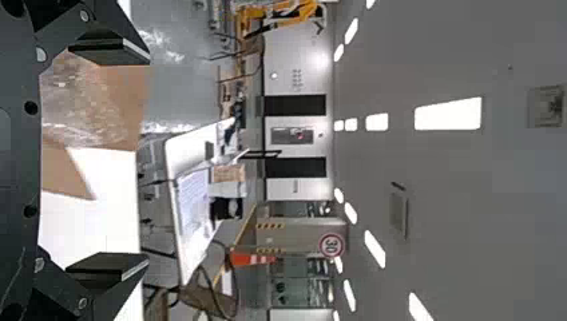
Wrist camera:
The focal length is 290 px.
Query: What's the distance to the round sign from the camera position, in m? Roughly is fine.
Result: About 4.9 m
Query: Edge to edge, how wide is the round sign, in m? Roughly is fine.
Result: About 0.4 m
